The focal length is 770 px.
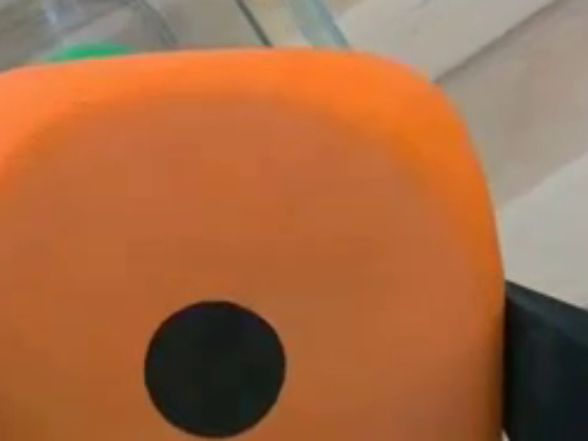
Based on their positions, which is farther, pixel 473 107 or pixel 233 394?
pixel 473 107

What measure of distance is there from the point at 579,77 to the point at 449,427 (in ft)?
0.748

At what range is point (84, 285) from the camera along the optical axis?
8.9 centimetres

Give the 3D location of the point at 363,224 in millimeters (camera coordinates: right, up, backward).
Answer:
(8, 0, -95)

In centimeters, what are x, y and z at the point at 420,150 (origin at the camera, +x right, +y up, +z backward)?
(1.5, 0.9, -9.7)

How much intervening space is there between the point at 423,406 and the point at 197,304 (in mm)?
30

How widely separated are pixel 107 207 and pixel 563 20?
0.250 meters

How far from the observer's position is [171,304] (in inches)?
3.61

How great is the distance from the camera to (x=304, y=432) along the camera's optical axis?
96 mm

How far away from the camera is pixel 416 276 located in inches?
3.82

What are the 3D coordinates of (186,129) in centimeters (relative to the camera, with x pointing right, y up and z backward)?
(-1.3, 1.1, -9.1)

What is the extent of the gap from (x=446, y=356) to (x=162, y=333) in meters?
0.034

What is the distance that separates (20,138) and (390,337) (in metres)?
0.050

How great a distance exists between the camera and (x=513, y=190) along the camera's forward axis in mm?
291

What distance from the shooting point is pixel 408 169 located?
0.316 ft

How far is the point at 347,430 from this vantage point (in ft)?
0.318

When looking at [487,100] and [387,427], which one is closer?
[387,427]

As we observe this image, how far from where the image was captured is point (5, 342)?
88 mm

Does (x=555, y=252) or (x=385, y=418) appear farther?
(x=555, y=252)

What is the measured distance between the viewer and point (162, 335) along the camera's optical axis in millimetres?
92
